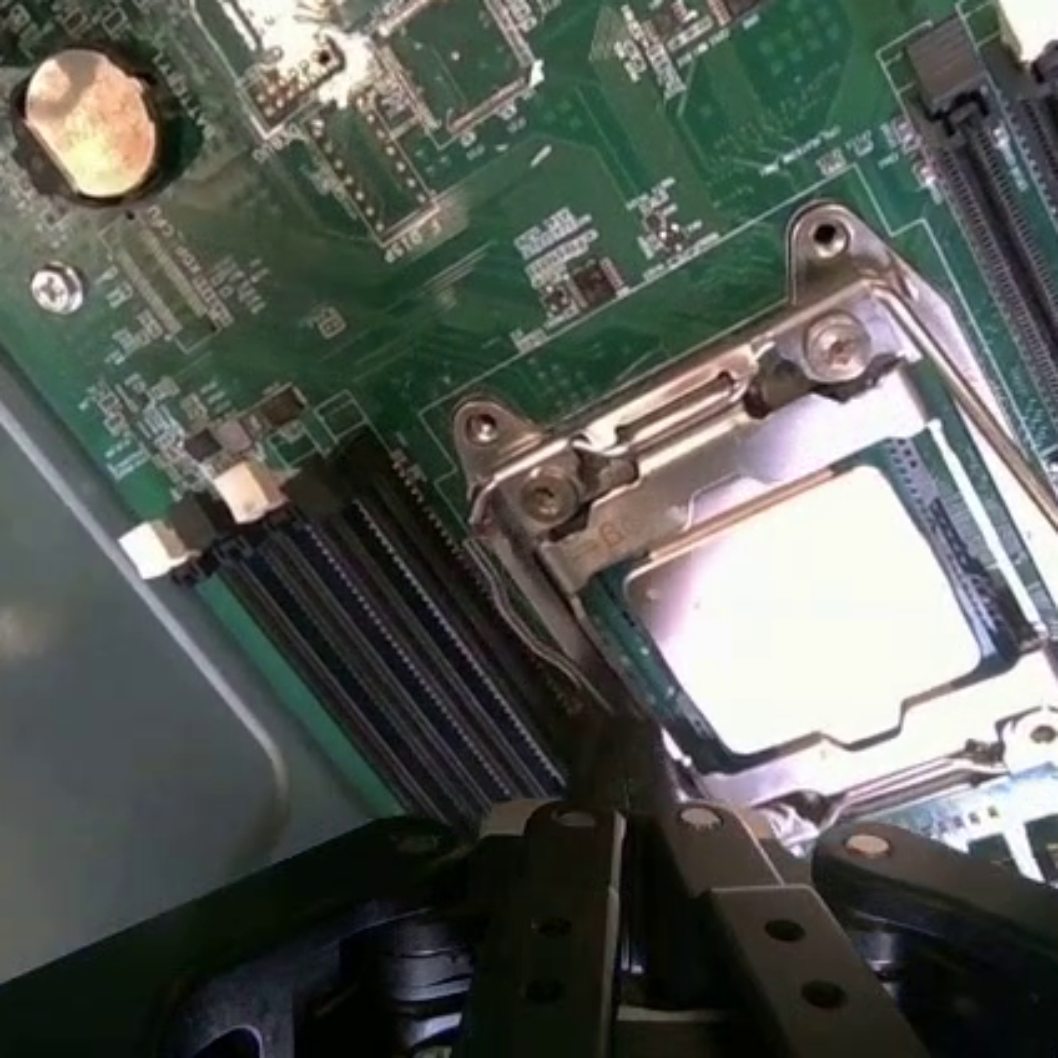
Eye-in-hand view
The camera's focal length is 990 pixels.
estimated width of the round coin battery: 20 mm
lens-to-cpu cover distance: 135 mm
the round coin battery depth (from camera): 135 mm
